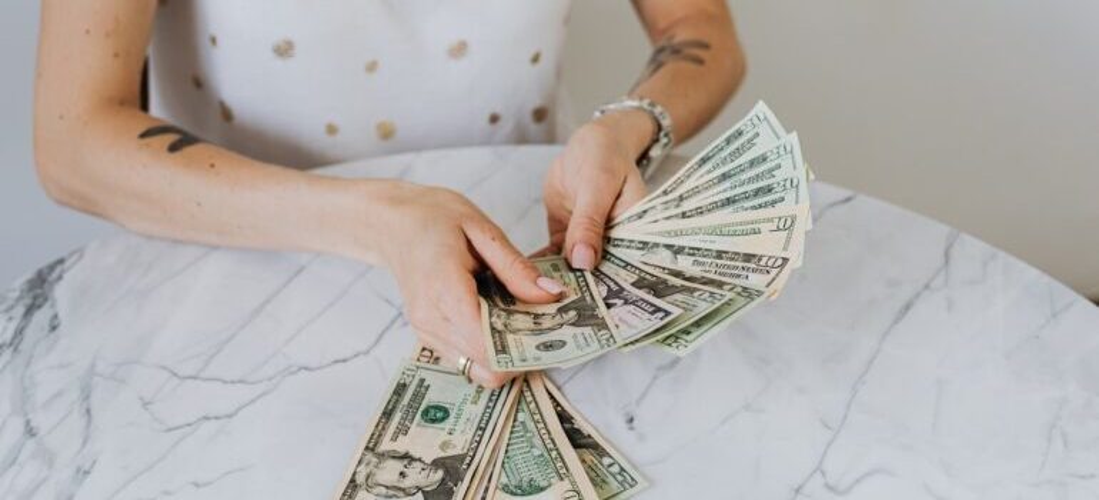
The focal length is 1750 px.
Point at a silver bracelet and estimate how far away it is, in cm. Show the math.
Pixel: (657, 139)
Endpoints: (625, 97), (662, 159)
Size in the image = √((662 - 625)² + (159 - 97)²) = 72 px
Actual size ≈ 5.2 cm
Distance from the camera = focal length × actual size / size in the image = 1750 × 5.2 / 72 = 126.4 cm
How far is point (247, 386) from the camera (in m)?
1.059
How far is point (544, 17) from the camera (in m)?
1.331
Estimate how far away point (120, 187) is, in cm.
117.0
